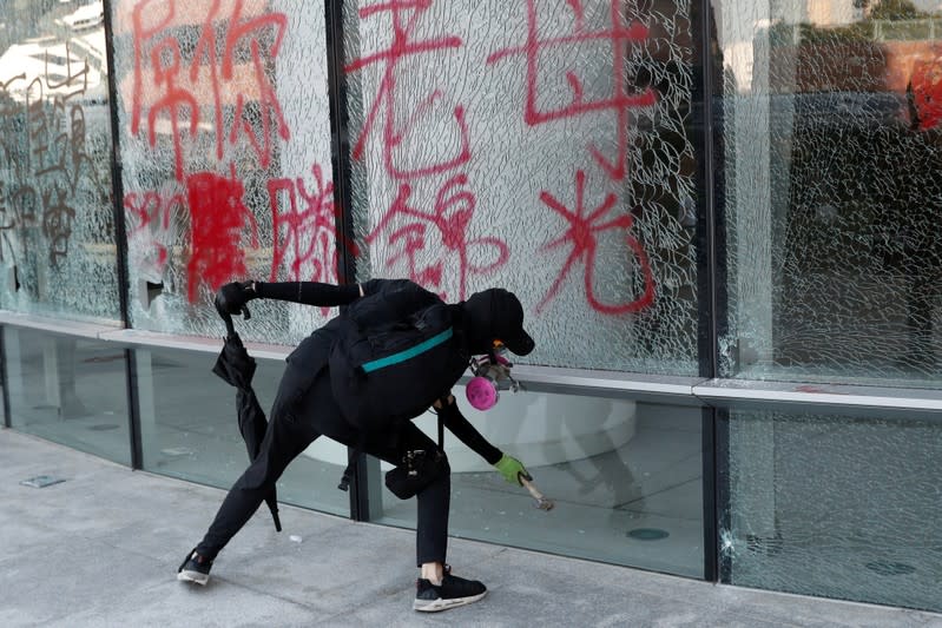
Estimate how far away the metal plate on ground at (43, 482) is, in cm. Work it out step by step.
Edge pixels: (21, 484), (64, 478)
Actual span ≈ 25.2 cm
Apparent span = √((64 - 21)² + (484 - 478)²) = 43 px
Focal length ≈ 1110 px
Distance = focal length × actual span / apparent span = 1110 × 25.2 / 43 = 650.5 cm
